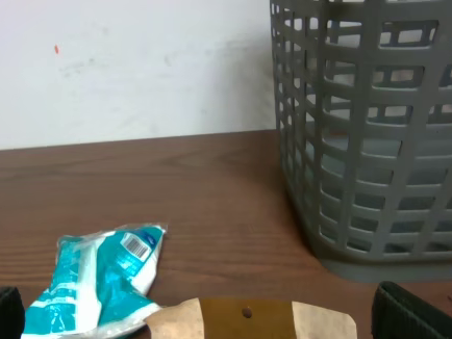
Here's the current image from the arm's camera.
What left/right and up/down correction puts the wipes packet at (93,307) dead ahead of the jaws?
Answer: 6.8 cm left, then 12.4 cm down
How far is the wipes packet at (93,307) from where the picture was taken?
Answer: 25.9 cm
